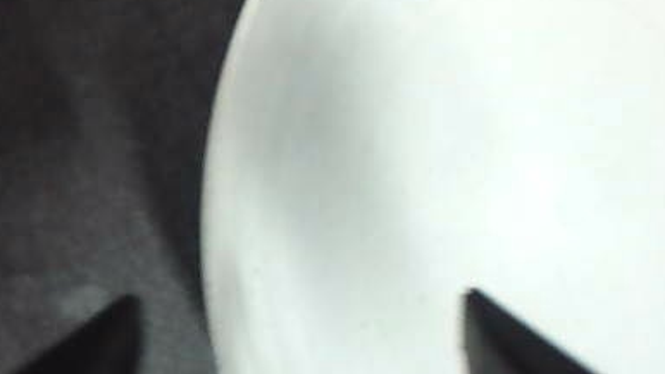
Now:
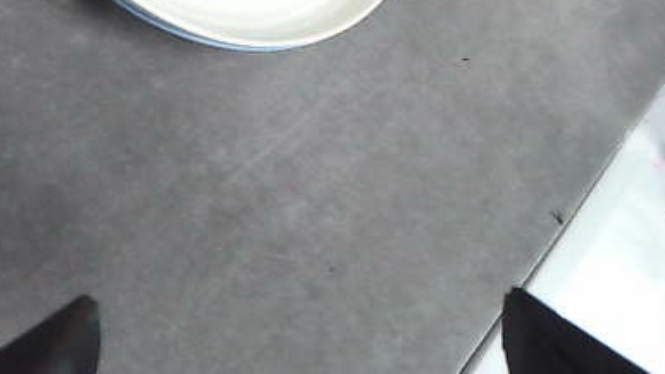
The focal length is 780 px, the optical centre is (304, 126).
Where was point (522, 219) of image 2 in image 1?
out of view
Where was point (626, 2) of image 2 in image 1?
out of view
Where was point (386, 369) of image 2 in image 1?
out of view
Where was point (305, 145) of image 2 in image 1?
out of view
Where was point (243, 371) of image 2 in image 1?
out of view
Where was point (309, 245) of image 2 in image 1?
out of view
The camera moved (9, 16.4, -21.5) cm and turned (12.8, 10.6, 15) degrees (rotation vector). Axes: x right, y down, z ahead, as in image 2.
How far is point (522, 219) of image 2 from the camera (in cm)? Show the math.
Match in image 1: out of view, so can't triangulate
Estimated depth ≈ 44.1 cm
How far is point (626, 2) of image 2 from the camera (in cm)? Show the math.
Match in image 1: out of view, so can't triangulate
Estimated depth ≈ 55.7 cm
